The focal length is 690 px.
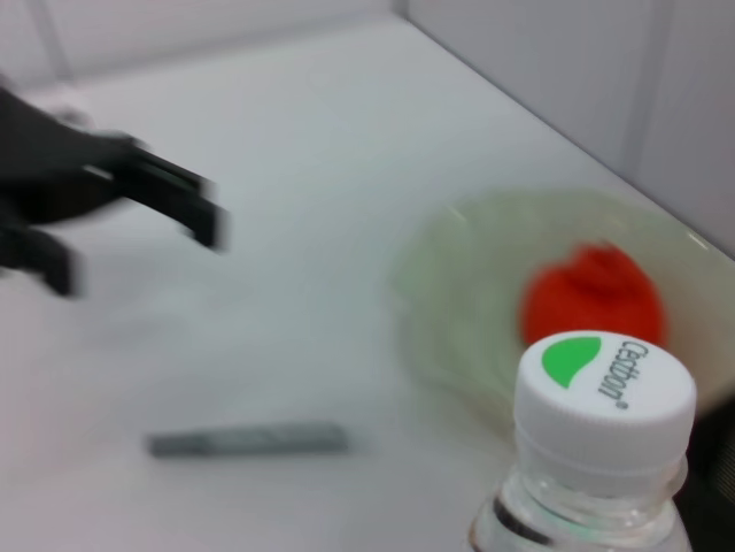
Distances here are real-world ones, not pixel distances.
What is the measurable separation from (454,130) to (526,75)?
0.296 ft

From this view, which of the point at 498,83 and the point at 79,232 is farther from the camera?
the point at 498,83

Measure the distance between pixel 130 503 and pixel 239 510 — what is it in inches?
2.44

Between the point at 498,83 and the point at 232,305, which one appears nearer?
the point at 232,305

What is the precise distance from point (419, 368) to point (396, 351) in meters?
0.021

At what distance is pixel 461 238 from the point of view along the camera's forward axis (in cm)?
49.1

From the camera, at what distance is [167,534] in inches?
14.84

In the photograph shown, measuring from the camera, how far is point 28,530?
38.0cm

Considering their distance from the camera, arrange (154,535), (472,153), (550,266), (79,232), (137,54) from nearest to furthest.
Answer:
(154,535) → (550,266) → (79,232) → (472,153) → (137,54)

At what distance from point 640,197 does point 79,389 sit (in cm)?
46.8

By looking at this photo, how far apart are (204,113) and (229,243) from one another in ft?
0.749

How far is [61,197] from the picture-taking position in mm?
347

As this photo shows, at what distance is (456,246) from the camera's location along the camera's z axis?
48.8 centimetres

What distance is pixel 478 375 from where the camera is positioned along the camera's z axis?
0.452 metres

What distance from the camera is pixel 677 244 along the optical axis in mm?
472

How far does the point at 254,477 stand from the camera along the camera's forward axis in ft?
1.316

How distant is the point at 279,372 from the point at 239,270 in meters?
0.113

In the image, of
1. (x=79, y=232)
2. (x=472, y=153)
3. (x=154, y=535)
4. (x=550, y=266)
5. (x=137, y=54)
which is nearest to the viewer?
(x=154, y=535)

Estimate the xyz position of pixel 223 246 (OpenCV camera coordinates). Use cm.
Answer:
(-12.3, -2.5, 56.4)

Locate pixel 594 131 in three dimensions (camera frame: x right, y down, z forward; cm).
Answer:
(19.8, -13.2, 63.3)

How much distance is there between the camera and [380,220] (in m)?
0.589

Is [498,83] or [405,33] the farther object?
[405,33]

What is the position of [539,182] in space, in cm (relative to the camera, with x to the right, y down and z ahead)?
(14.7, -8.6, 62.8)
